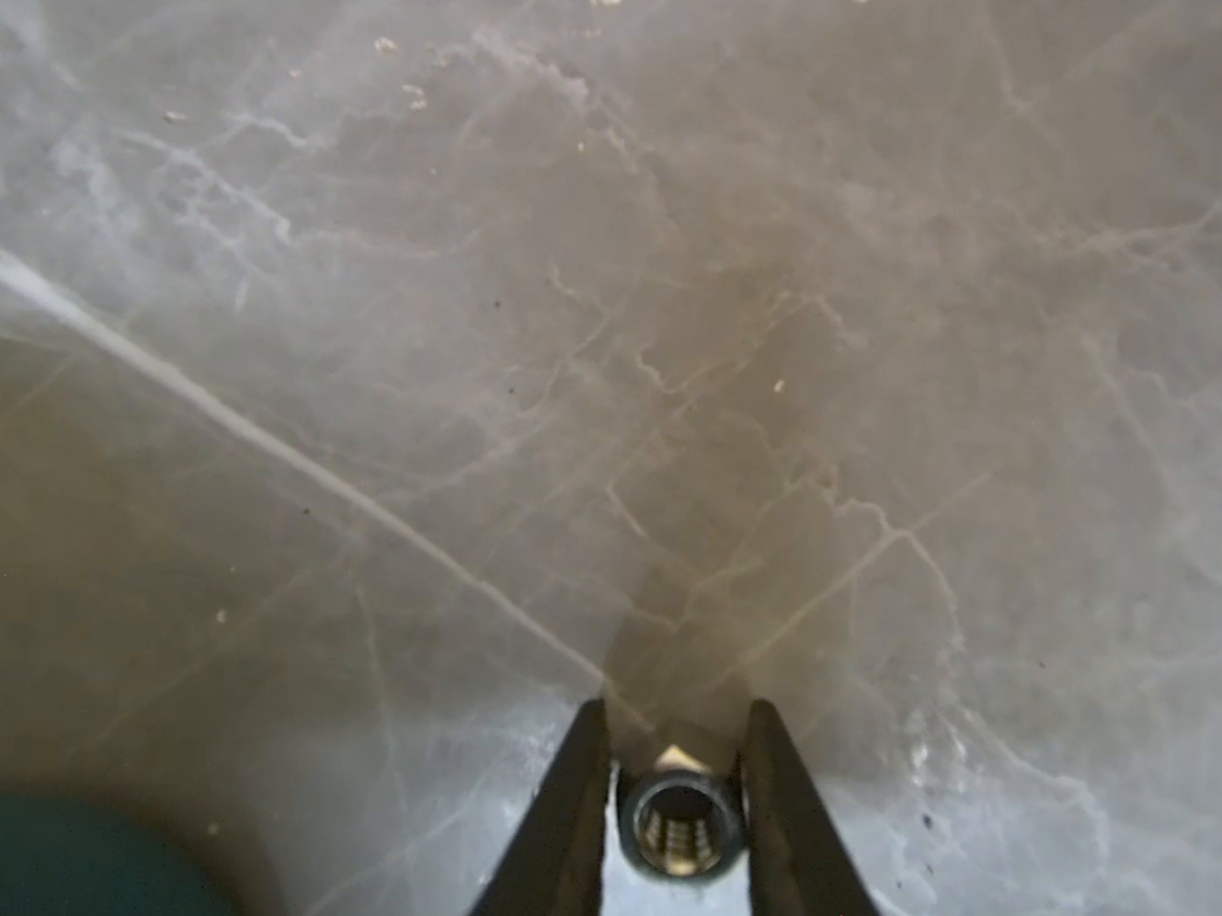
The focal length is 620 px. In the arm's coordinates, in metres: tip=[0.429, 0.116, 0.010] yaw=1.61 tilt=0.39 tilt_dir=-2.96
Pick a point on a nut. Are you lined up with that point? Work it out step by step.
Nut: pixel (678, 820)
Going straight down, the gripper lands at: (664, 713)
Offset right in the picture ≈ 0.002 m
Offset up in the picture ≈ -0.013 m
Picture right, in the arm's axes = (cos(yaw), sin(yaw)) = (cos(1.61), sin(1.61)) = (-0.039, 0.999)
Picture up, in the arm's axes = (-sin(yaw), cos(yaw)) = (-0.999, -0.039)
Move = offset right × picture right + offset up × picture up = 0.002 × (-0.039, 0.999) + (-0.013) × (-0.999, -0.039) = (0.013, 0.003) m
Target = tip + move = (0.429, 0.116) + (0.013, 0.003) = (0.442, 0.119) m
Distance to move = √(0.013² + 0.003²) = 0.013 m
Lined up (within 0.02 m)? 0.013 < 0.02, so yes
